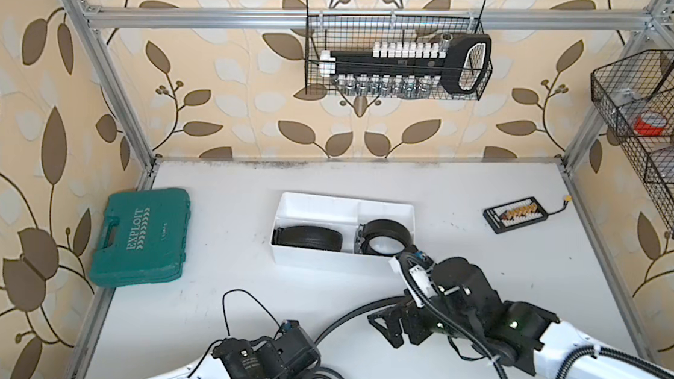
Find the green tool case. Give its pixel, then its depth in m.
(144, 240), 1.002 m
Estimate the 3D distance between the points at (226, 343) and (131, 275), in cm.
45.0
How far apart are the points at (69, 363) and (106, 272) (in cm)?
19.9
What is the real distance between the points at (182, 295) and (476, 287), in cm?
64.7
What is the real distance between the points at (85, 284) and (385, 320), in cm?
70.3
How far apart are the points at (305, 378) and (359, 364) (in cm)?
24.4
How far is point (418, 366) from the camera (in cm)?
87.5
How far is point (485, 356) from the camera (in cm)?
60.4
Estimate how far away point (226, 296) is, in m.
0.74
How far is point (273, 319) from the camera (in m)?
0.76
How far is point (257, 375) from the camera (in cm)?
58.3
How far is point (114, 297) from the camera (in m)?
0.97
